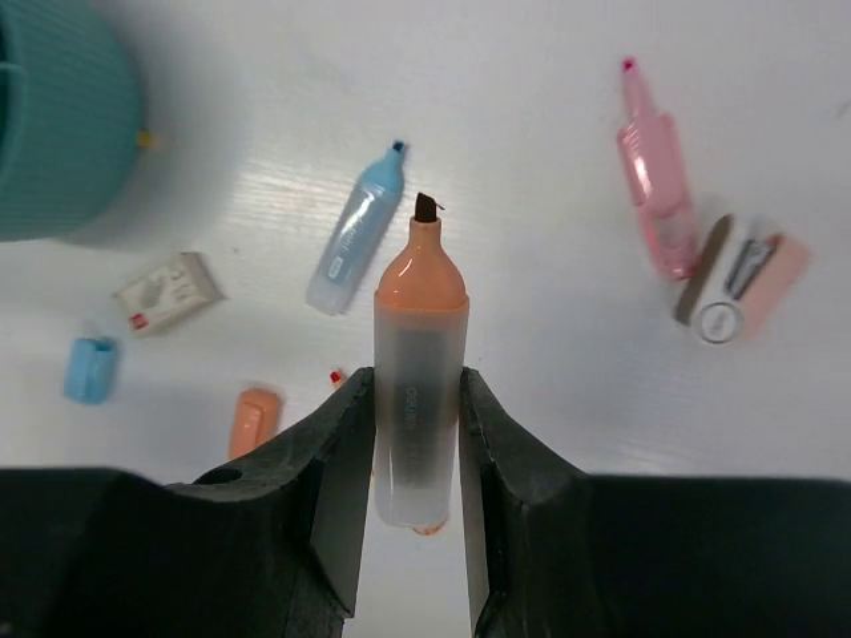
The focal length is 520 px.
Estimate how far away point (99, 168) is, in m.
0.27
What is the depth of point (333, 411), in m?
0.11
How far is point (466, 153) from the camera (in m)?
0.28
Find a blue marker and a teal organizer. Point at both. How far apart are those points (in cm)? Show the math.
Blue marker: at (376, 196), depth ≈ 28.6 cm
Teal organizer: at (69, 83), depth ≈ 23.5 cm
Difference across the image ≈ 14.1 cm
Depth difference = 28.6 − 23.5 = 5.1 cm
Straight-line distance = √(difference across the image² + depth difference²) = √(14.1² + 5.1²) = 15.0 cm
